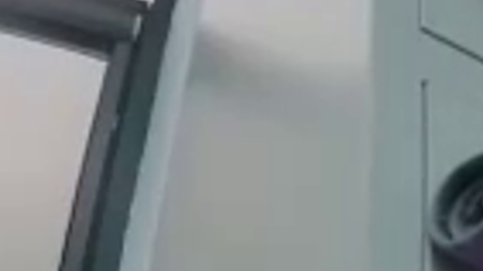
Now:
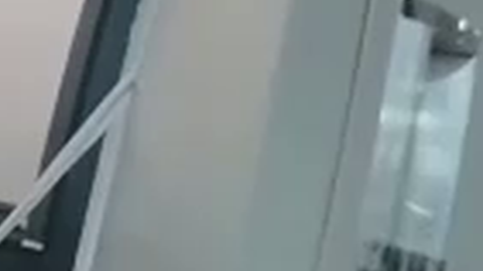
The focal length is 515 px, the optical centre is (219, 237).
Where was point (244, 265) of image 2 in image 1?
out of view
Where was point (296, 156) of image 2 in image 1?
out of view
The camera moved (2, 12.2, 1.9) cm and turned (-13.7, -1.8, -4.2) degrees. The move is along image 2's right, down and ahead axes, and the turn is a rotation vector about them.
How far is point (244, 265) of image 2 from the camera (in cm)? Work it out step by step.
Same point in image 1: out of view, so can't triangulate
Depth by eye ~ 15.8 cm
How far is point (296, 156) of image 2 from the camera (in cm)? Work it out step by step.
Same point in image 1: out of view, so can't triangulate
Depth by eye ~ 16.3 cm
